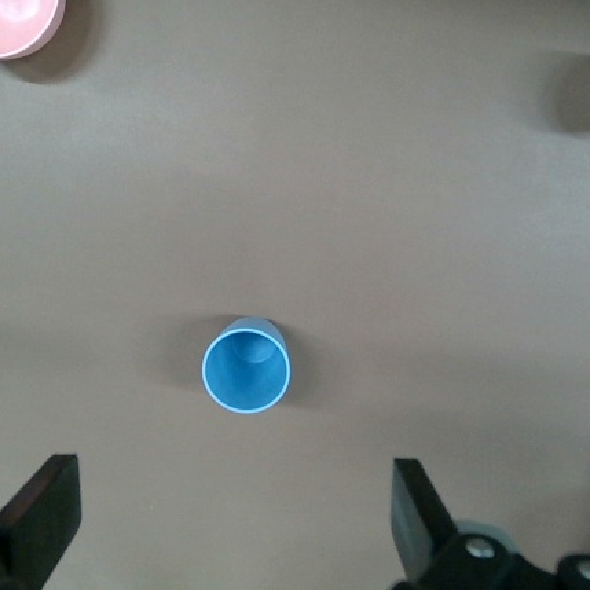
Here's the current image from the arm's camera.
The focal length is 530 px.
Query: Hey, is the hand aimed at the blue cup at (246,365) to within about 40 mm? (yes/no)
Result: No
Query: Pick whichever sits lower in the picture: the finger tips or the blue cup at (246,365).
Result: The finger tips
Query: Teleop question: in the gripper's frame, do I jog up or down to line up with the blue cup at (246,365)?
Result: Down
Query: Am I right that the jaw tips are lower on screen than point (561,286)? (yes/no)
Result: Yes
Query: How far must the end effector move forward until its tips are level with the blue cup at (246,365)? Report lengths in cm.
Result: About 40.2 cm
